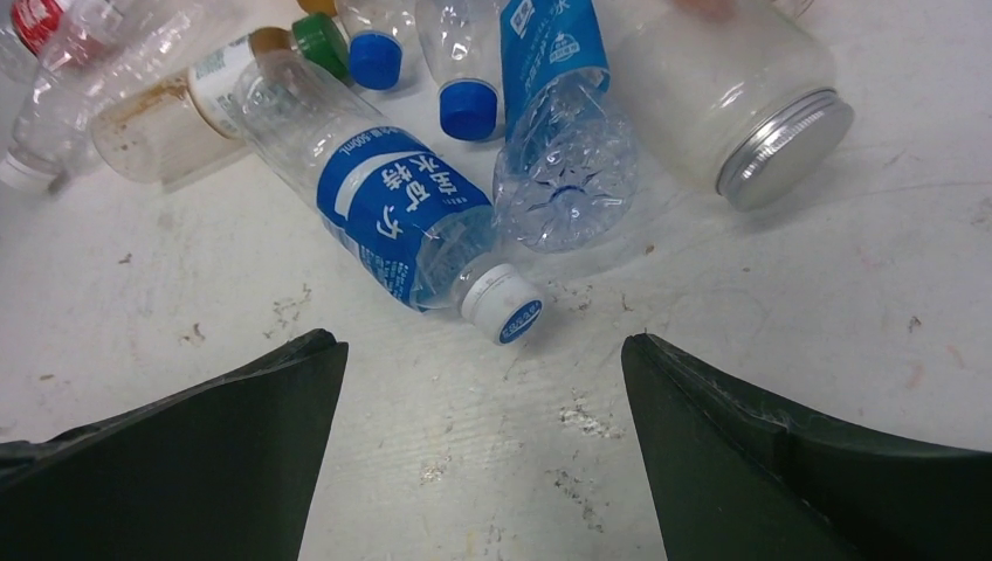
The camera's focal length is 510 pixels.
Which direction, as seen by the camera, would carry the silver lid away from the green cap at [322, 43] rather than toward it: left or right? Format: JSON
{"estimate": "right"}

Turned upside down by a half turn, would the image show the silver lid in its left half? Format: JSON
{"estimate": "yes"}

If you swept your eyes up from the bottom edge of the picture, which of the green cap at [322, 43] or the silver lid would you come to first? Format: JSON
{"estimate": "the silver lid"}

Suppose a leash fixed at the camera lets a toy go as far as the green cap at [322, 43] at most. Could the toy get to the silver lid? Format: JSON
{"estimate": "yes"}

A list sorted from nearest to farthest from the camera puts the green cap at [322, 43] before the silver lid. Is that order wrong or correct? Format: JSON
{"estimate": "wrong"}

